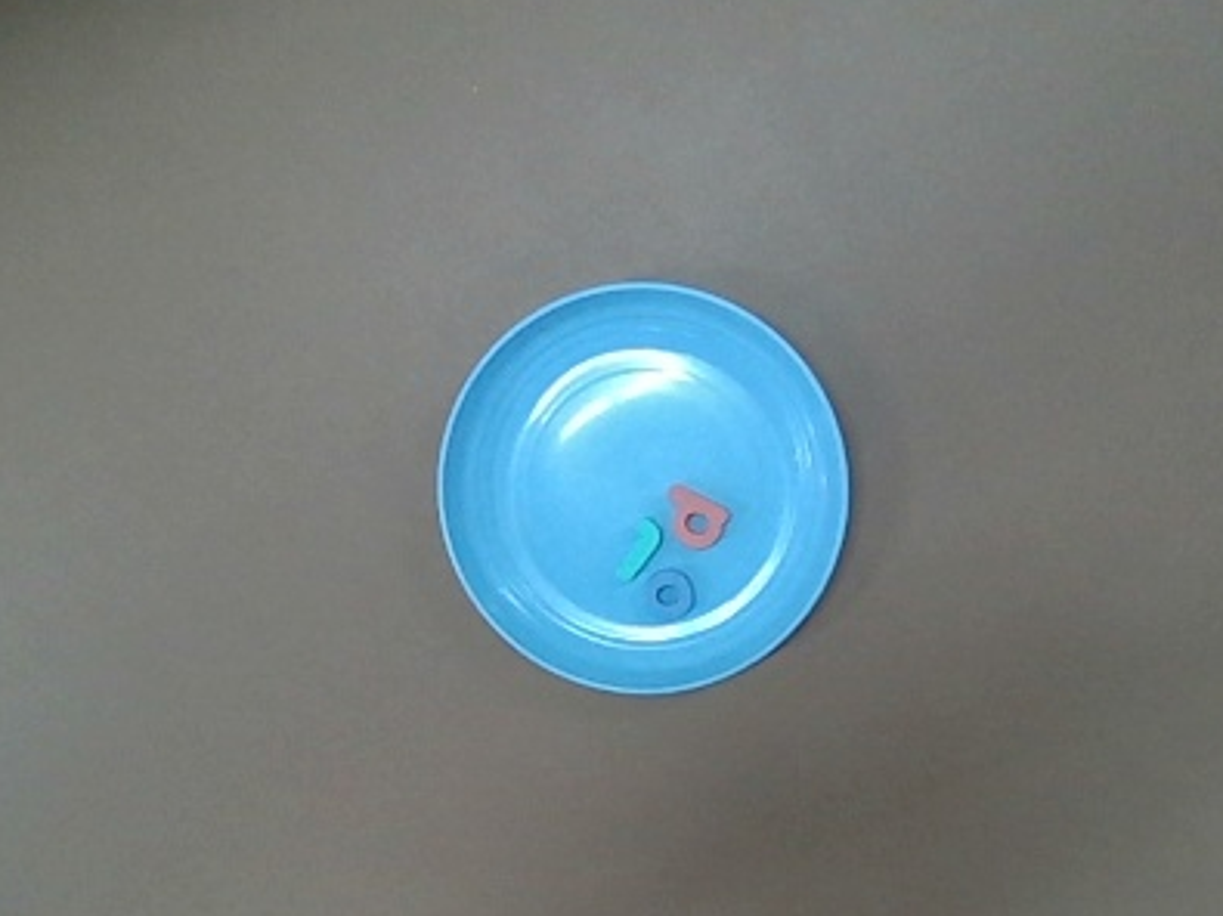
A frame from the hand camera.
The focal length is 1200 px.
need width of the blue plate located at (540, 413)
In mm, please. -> 200
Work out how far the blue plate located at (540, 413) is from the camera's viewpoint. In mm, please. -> 593
